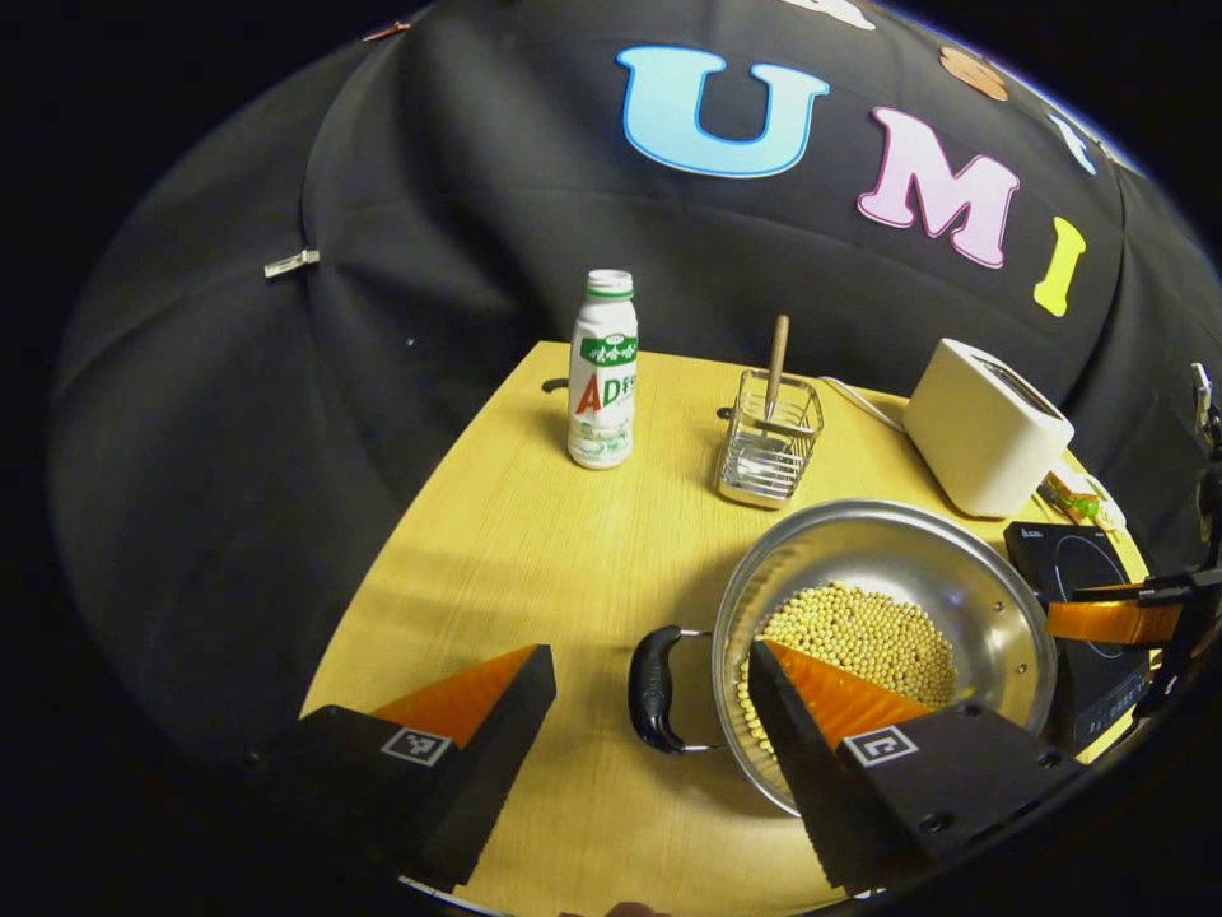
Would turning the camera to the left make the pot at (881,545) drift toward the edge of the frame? Yes.
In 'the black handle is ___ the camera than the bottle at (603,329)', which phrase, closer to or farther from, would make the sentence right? Closer to.
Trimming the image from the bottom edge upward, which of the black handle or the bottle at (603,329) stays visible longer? The bottle.
